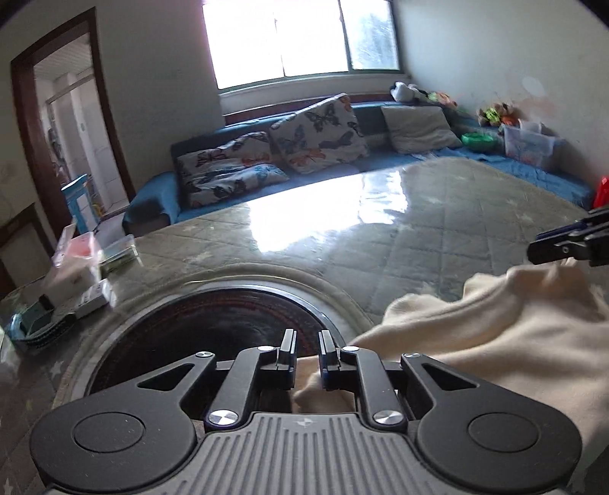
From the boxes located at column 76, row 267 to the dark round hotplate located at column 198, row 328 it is 8.7 inches.
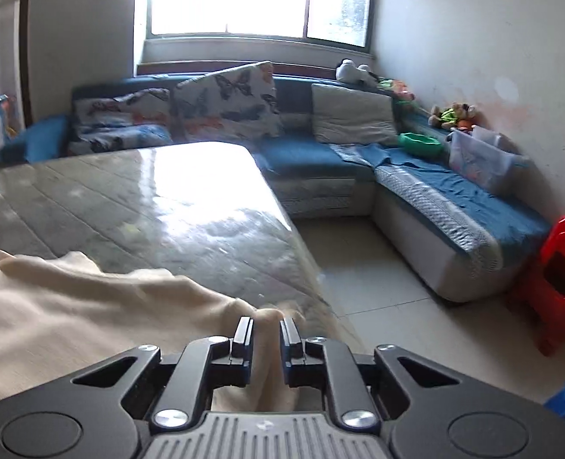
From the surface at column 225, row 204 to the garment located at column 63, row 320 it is 9.2 inches.
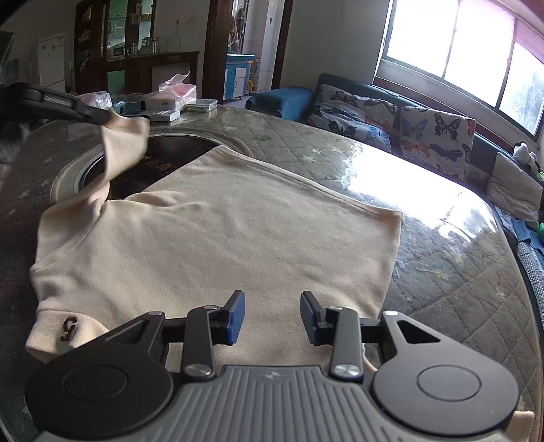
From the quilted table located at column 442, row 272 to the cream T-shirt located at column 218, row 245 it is 9.8 inches.
